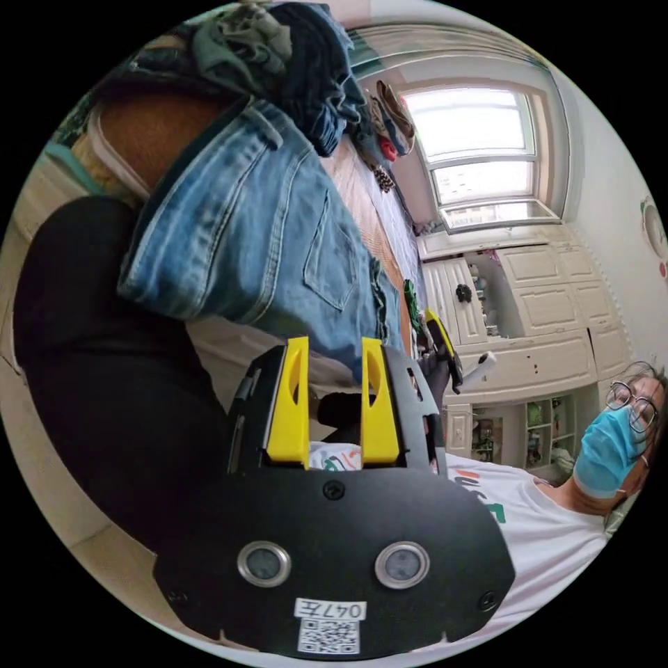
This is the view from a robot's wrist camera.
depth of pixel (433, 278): 2.87 m
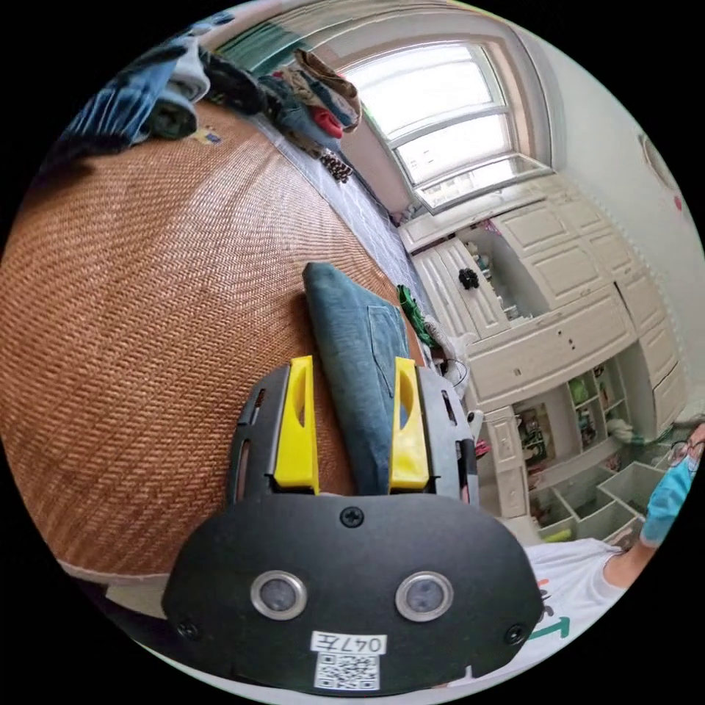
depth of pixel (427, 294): 2.52 m
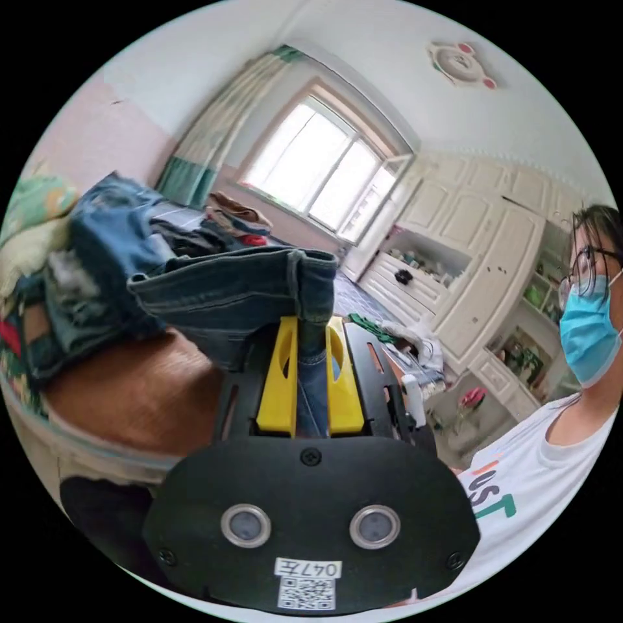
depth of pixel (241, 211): 1.16 m
